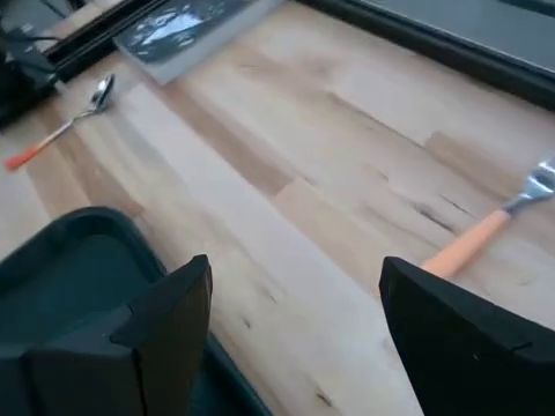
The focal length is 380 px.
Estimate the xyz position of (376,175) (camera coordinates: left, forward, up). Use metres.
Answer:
(-0.087, 0.334, 0.029)

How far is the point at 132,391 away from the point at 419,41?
0.430 meters

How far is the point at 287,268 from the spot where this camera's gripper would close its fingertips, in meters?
0.198

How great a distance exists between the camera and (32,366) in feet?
0.119

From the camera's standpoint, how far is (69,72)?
532mm

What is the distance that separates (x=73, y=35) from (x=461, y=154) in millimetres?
576

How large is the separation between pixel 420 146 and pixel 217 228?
197 mm

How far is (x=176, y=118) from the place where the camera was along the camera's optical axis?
43.6cm

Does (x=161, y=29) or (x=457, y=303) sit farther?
(x=161, y=29)

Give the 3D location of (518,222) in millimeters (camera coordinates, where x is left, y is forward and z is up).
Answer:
(-181, 285, -11)

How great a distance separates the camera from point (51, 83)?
0.502 meters

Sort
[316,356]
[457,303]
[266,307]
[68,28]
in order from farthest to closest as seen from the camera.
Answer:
[68,28] → [266,307] → [316,356] → [457,303]

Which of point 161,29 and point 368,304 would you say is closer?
point 368,304

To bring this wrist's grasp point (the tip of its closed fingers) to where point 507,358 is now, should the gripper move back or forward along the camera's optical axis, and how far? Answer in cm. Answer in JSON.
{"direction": "back", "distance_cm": 4.9}

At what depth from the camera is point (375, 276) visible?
28.7 centimetres

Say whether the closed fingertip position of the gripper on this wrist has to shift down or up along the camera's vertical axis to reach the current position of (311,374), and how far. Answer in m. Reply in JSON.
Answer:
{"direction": "down", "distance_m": 0.096}

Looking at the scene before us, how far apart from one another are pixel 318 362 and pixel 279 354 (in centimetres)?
2.9

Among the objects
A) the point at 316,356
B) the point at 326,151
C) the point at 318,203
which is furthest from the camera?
the point at 326,151

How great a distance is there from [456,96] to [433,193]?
113mm

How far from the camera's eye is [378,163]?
1.116 ft

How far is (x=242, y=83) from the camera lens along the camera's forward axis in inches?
17.41

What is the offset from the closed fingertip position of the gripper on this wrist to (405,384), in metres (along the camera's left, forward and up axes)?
(-0.077, 0.136, -0.096)

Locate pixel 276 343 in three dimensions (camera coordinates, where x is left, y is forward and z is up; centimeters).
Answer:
(0.1, 27.5, -10.0)

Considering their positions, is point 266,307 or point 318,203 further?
point 318,203

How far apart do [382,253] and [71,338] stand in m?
0.262

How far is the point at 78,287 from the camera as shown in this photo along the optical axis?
0.333m

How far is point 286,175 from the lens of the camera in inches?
14.01
